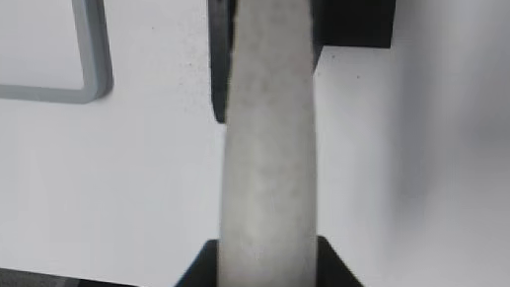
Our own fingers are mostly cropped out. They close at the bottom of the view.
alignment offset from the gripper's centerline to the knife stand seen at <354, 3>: Right: 4 cm, then up: 5 cm.
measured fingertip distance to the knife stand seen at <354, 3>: 14 cm.
